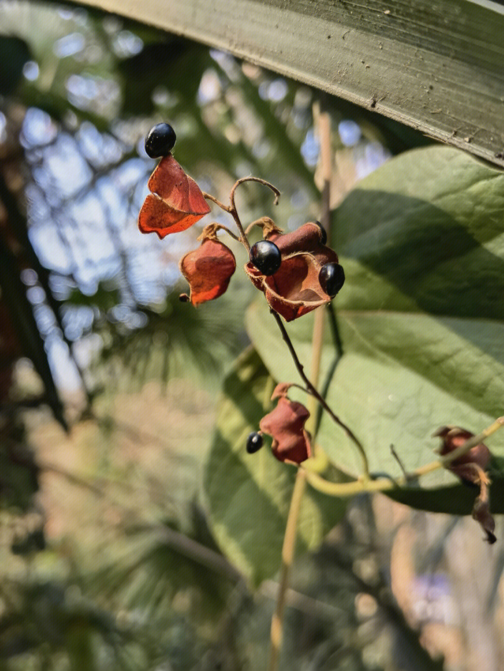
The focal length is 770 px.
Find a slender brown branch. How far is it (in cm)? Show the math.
Location: (320, 397)
Edges: (270, 311), (368, 476)
Size in pixels = √((368 - 270)² + (476 - 311)²) = 192 px
Physical size ≈ 3.1 cm
Depth = focal length × physical size / size in pixels = 770 × 3.1 / 192 = 12.4 cm
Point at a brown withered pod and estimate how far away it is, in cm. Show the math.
Location: (471, 473)
Edges: (452, 426), (495, 540)
Size in pixels = √((495 - 452)² + (540 - 426)²) = 122 px
Physical size ≈ 1.9 cm
Depth = focal length × physical size / size in pixels = 770 × 1.9 / 122 = 12.0 cm
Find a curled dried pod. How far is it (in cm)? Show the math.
Location: (296, 271)
Edges: (283, 317), (310, 221)
Size in pixels = √((310 - 283)² + (317 - 221)²) = 100 px
Physical size ≈ 1.4 cm
Depth = focal length × physical size / size in pixels = 770 × 1.4 / 100 = 10.8 cm
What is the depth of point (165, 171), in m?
0.107
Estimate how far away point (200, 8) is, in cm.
14.1
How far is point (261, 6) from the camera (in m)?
0.127
